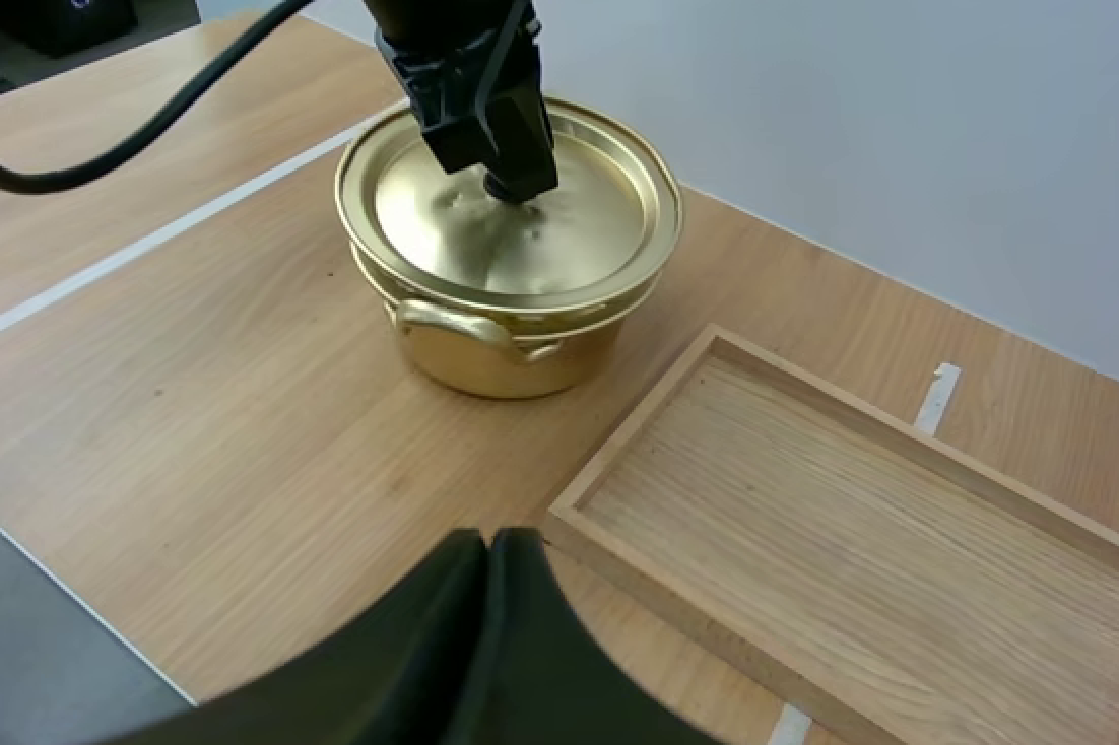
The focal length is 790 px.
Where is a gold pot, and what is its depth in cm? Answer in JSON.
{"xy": [506, 299], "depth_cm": 35.1}
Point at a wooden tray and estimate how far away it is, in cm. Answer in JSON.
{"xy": [979, 636], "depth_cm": 34.5}
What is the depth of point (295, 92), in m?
0.620
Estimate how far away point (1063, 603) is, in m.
0.361
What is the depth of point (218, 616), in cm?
32.4
